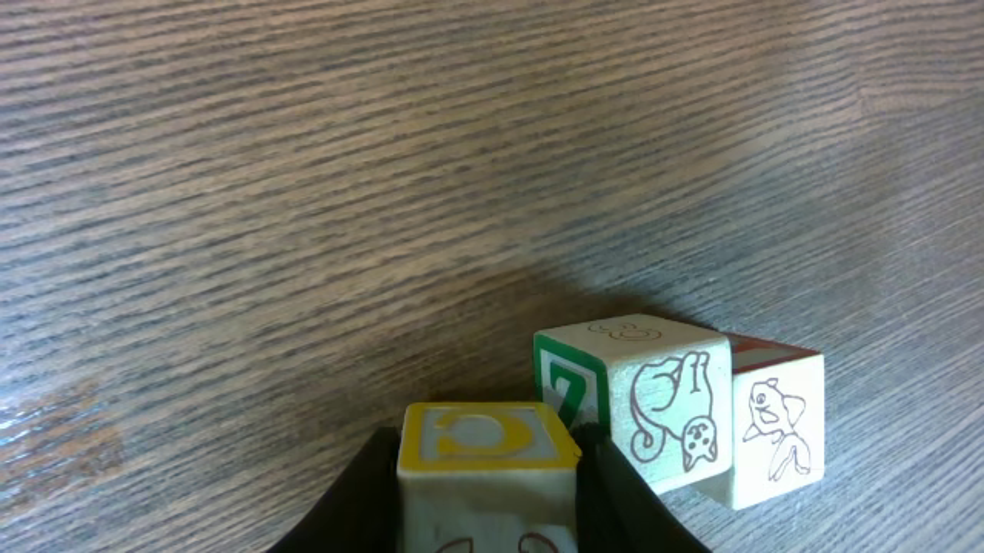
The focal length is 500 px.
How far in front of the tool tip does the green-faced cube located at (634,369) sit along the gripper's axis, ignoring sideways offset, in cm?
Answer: 0.5 cm.
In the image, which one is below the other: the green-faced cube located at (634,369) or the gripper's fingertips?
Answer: The gripper's fingertips.
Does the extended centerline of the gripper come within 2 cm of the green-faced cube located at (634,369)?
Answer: No.
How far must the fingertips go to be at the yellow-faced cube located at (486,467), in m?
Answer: 0.020 m.
